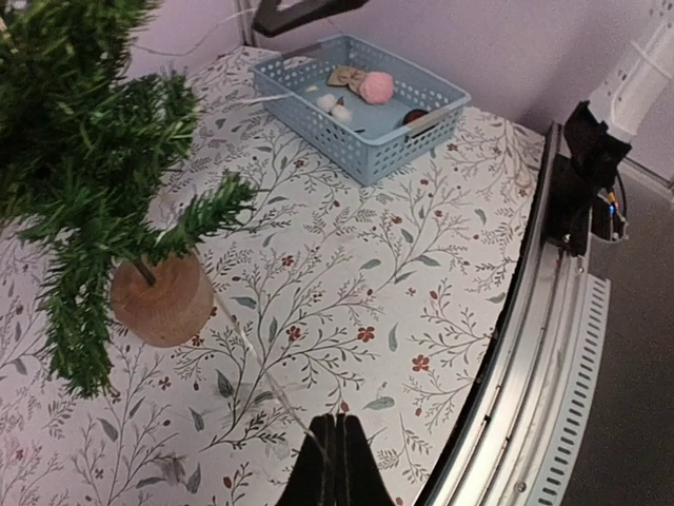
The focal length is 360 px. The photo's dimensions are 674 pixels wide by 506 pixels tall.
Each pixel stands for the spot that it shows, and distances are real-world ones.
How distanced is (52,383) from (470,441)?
0.463 meters

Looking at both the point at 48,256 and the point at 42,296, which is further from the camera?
the point at 48,256

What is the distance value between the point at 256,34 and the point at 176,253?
77.3 centimetres

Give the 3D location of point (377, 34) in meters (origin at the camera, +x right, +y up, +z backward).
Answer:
(0.089, 0.437, -0.643)

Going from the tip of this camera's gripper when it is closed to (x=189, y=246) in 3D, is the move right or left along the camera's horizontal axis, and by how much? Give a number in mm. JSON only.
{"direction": "left", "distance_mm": 96}

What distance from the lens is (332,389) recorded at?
32.5 centimetres

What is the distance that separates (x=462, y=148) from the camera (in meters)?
0.523

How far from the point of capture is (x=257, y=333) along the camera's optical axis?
35.9 cm

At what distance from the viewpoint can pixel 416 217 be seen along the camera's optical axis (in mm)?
443

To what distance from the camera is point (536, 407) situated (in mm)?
301

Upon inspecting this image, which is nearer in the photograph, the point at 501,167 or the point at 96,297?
the point at 96,297

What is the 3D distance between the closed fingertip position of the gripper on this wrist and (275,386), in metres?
0.254

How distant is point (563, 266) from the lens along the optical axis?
39.6 cm

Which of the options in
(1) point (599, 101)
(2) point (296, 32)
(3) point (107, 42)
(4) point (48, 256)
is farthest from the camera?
(2) point (296, 32)

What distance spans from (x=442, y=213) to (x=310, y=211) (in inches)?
6.69

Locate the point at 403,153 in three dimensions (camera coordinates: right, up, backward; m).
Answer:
(0.094, 0.127, -0.464)

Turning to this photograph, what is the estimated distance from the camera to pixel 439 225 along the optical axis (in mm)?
435

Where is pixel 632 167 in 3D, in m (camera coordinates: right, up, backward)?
(0.571, 0.155, -0.511)

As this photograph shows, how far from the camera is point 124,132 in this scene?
0.196 metres

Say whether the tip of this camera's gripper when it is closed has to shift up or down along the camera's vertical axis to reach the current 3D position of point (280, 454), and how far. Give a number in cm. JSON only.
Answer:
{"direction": "down", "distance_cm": 13.7}

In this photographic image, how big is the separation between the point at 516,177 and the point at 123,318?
545mm

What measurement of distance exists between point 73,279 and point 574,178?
1.830 feet

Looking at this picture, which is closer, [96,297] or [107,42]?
[107,42]

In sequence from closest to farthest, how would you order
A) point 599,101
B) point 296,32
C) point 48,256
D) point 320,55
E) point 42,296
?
1. point 599,101
2. point 42,296
3. point 48,256
4. point 320,55
5. point 296,32

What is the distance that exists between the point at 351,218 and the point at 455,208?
13.9 cm

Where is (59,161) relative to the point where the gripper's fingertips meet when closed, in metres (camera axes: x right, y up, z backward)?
(-0.153, 0.100, -0.062)

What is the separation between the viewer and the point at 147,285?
1.101 feet
